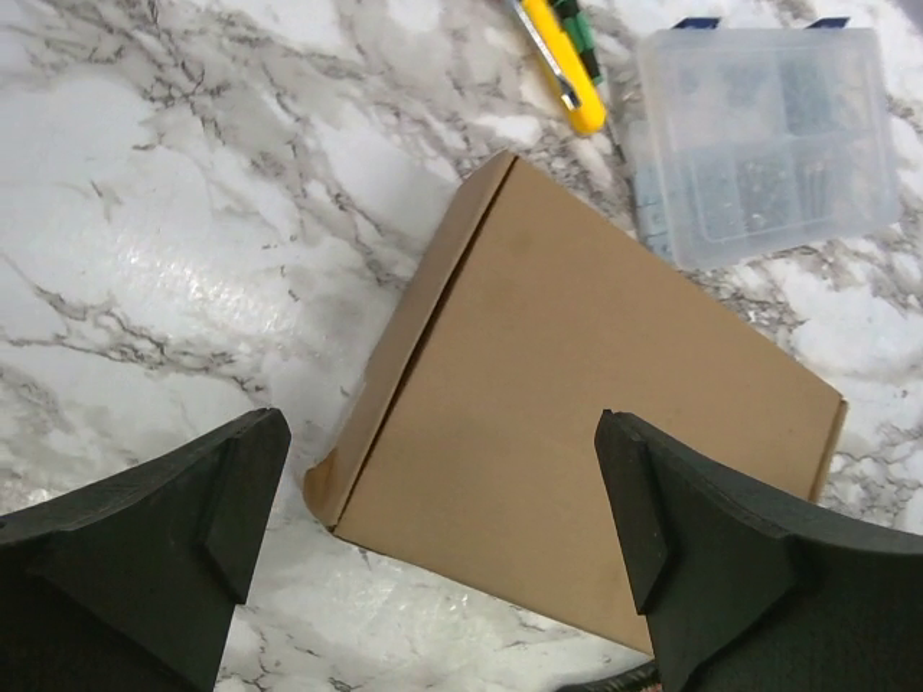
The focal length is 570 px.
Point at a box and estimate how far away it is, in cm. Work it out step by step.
Location: (540, 320)
Opposite edges: (501, 598), (675, 272)
Size in pixels = √((675 - 501)² + (598 - 272)²) = 370 px
True size ≈ 18.0 cm
Distance = focal length · true size / size in pixels = 570 · 18.0 / 370 = 27.7 cm
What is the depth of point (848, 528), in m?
0.073
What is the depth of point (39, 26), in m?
0.237
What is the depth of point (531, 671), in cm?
32.8
